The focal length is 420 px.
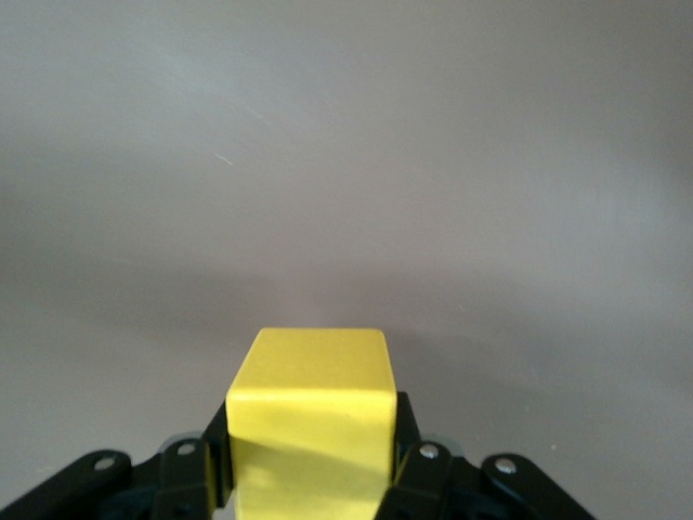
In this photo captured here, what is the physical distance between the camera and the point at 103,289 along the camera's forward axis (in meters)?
0.27

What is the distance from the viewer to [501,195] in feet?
0.84

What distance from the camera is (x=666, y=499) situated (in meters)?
0.29

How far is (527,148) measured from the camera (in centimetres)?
25.1

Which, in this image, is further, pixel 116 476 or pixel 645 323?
pixel 645 323

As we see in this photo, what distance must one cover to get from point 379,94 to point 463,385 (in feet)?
0.63

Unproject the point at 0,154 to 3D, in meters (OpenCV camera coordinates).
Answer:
(-0.218, -0.067, 0.259)

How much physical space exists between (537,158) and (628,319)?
121 mm

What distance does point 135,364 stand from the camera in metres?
0.28

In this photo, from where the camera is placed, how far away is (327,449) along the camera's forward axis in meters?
0.12

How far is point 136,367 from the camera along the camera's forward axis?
0.28 meters

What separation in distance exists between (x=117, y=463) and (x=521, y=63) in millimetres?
269

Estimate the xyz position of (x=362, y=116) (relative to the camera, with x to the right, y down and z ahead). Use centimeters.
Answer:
(0.8, -8.7, 25.1)

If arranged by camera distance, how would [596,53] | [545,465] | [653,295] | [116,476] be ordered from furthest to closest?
[545,465]
[653,295]
[596,53]
[116,476]

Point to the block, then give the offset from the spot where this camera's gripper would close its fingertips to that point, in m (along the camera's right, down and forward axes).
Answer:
[312, 416], offset (0.000, -0.015, -0.042)

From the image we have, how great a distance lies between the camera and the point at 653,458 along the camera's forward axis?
285 mm

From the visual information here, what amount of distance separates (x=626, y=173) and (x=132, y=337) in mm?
331
